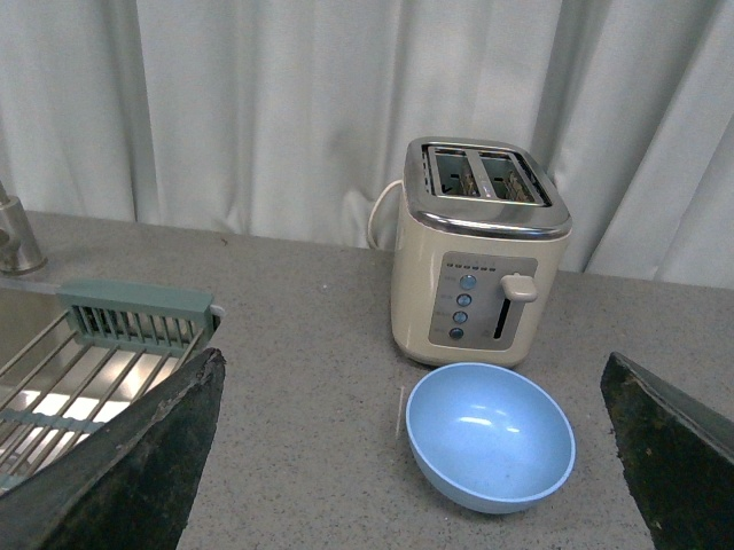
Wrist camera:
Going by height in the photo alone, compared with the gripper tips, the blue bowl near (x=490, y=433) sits lower.
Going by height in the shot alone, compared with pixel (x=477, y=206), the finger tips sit lower.
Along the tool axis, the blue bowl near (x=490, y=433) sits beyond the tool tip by 215 millimetres.
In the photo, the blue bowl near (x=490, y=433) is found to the right of the gripper.
